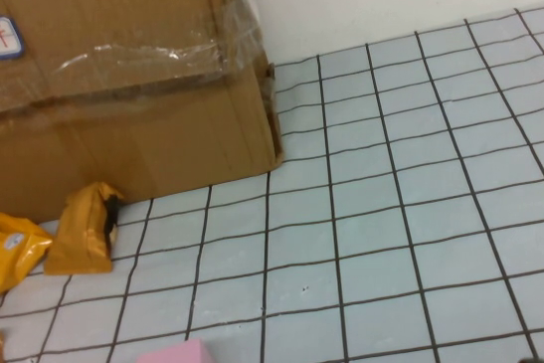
After a vertical flip of this frame, where would the small yellow packet near column 87, row 230 appear: right or left?

left

If this photo were rotated 360 degrees, which side would the small yellow packet near column 87, row 230 be on, left or right?

left

